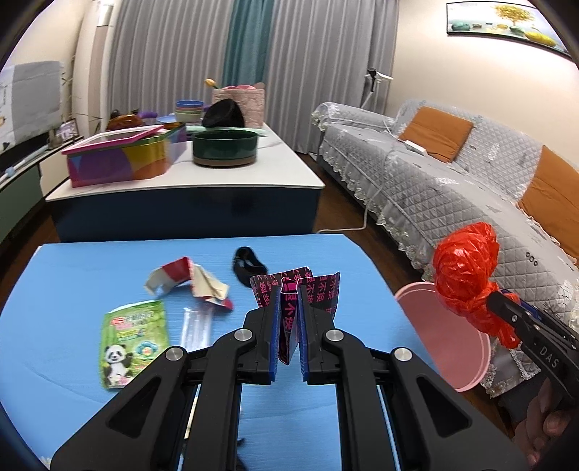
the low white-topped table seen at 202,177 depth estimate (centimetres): 36.0
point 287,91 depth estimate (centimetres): 181.3
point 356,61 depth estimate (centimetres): 171.3
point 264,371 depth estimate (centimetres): 6.3
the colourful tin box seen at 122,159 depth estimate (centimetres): 29.7
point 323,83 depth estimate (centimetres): 182.4
